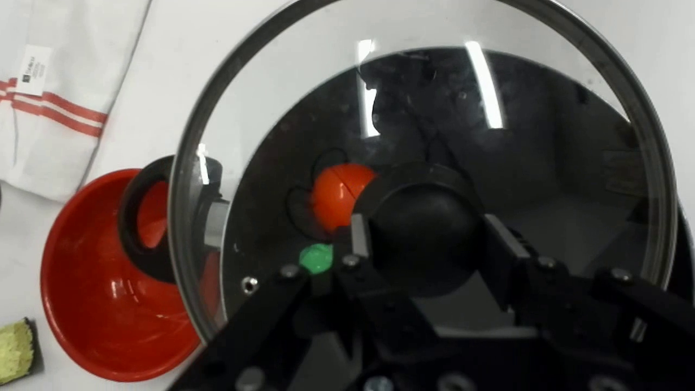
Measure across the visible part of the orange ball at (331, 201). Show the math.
True span ≈ 3.8 cm
Endpoints: (320, 224), (353, 163)
Span in pixels = √((353 - 320)² + (224 - 163)²) = 69 px
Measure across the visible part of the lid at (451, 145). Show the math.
True span ≈ 25.6 cm
Endpoints: (171, 180), (658, 121)
Span in pixels = √((658 - 171)² + (180 - 121)²) = 491 px
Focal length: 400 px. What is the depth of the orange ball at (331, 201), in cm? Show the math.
Depth = focal length × true span / span in pixels = 400 × 3.8 / 69 = 22.0 cm
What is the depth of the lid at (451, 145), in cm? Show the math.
Depth = focal length × true span / span in pixels = 400 × 25.6 / 491 = 20.9 cm
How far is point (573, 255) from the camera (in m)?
0.206
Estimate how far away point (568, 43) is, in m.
0.197
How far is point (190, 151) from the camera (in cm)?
22.5
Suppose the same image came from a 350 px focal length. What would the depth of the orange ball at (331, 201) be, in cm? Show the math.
Depth = focal length × true span / span in pixels = 350 × 3.8 / 69 = 19.3 cm
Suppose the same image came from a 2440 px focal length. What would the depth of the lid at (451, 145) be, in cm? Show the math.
Depth = focal length × true span / span in pixels = 2440 × 25.6 / 491 = 127.2 cm
